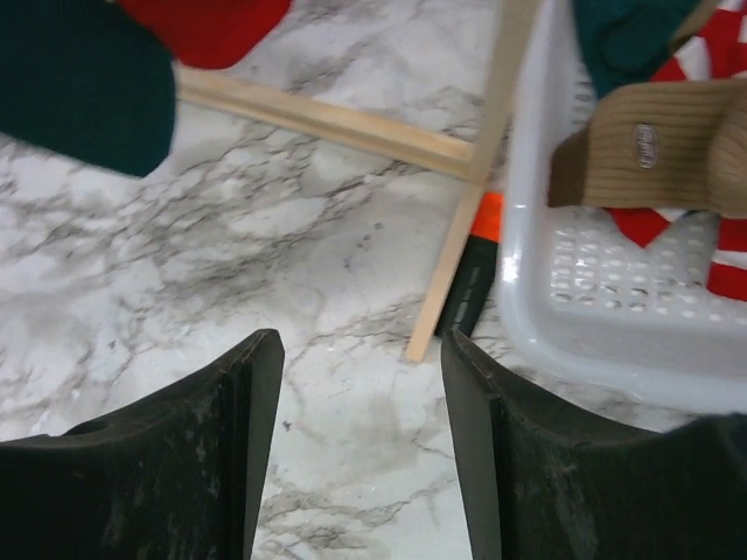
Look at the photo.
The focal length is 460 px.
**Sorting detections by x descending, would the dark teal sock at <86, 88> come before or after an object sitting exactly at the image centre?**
After.

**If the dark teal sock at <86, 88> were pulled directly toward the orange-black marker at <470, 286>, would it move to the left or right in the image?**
Right.

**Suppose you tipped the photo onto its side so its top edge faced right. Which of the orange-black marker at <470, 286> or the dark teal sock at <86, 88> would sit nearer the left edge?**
The orange-black marker.

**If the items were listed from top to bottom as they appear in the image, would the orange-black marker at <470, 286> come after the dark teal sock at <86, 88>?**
Yes.

